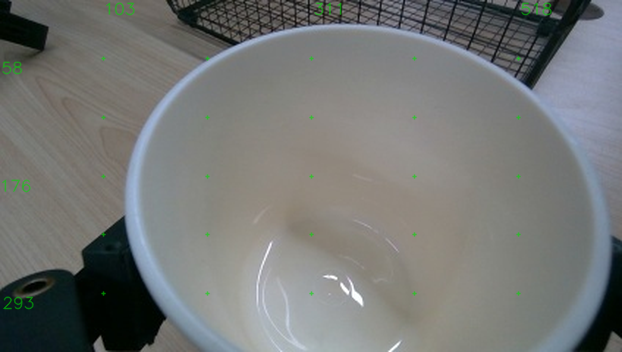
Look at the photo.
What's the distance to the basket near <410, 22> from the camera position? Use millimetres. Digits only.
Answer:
307
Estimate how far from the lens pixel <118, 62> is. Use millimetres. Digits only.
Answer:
288
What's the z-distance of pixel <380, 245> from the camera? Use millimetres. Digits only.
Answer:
146
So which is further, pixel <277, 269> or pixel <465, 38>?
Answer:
pixel <465, 38>
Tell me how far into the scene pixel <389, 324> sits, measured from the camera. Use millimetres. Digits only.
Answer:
122
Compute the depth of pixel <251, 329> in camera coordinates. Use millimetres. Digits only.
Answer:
118
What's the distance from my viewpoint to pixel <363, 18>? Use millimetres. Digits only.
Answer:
315
